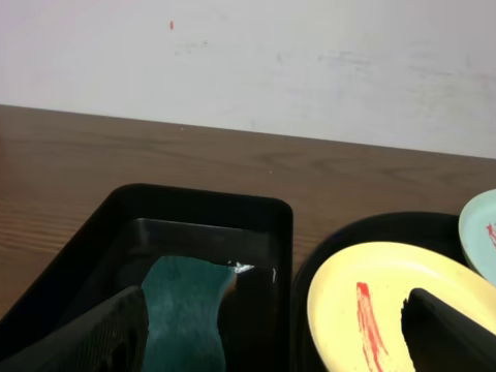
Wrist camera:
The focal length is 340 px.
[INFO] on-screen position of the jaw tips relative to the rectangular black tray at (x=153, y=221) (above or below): below
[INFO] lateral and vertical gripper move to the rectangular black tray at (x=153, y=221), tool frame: left by 13 centimetres, down by 12 centimetres
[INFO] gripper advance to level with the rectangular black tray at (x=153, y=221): 24 centimetres
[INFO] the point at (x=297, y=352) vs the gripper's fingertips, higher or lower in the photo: lower
